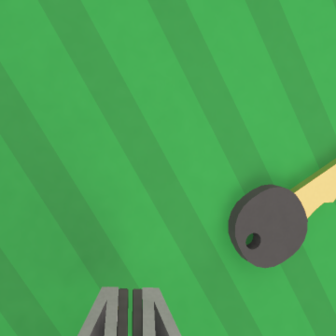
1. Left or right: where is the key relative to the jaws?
Right.
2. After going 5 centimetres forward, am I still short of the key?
Nope.
